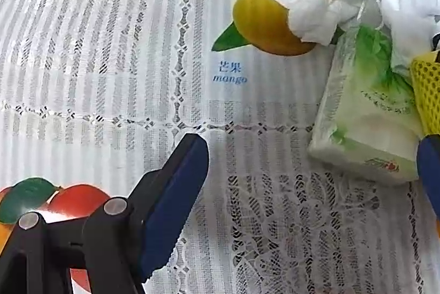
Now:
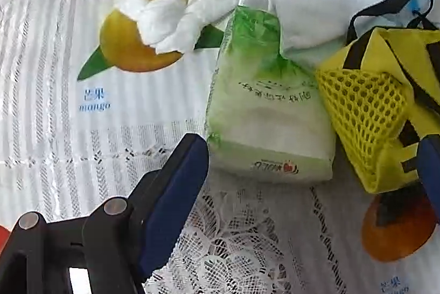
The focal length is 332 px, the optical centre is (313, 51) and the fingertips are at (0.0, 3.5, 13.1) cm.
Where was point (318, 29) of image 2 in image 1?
[418, 52]
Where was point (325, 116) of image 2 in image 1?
[418, 128]
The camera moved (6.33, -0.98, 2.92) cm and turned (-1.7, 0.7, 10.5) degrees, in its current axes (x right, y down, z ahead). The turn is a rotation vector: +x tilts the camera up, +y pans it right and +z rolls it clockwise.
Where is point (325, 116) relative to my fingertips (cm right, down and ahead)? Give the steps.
In image 1: (418, 128)
Lens distortion: too large to triangulate
Estimated depth ≈ 13.8 cm
Right of the camera = (x − centre x) × depth ÷ focal length = (325 − 313) × 13.8 ÷ 332 = 0.5 cm
Down from the camera = (y − centre y) × depth ÷ focal length = (116 − 51) × 13.8 ÷ 332 = 2.7 cm
Offset = (right, down, depth) − fingertips = (0.5, 2.7, 13.8) − (0.0, 3.5, 13.1) = (0.5, -0.8, 0.7) cm
Between the fingers? maybe
